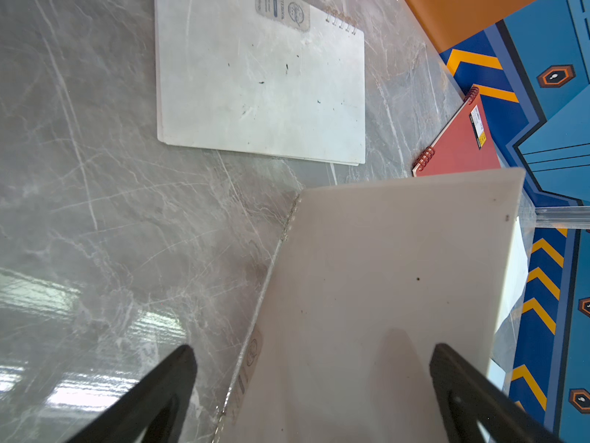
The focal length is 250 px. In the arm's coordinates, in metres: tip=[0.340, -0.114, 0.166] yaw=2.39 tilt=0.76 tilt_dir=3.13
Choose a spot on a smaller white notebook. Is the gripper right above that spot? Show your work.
Smaller white notebook: at (260, 85)
Where the gripper would land: (216, 282)
Error right in the picture ≈ 0.035 m
Error up in the picture ≈ 0.167 m
Picture right, in the arm's axes = (cos(yaw), sin(yaw)) = (cos(2.39), sin(2.39)) = (-0.731, 0.683)
Picture up, in the arm's axes = (-sin(yaw), cos(yaw)) = (-0.683, -0.731)
Move = error right * picture right + error up * picture up = 0.035 * (-0.731, 0.683) + 0.167 * (-0.683, -0.731) = (-0.140, -0.098) m
New position = tip + move = (0.340, -0.114) + (-0.140, -0.098) = (0.200, -0.212) m
Distance to move = sqrt((-0.140)^2 + (-0.098)^2) = 0.171 m
Lined up (within 0.02 m)? 0.171 >= 0.02, so no
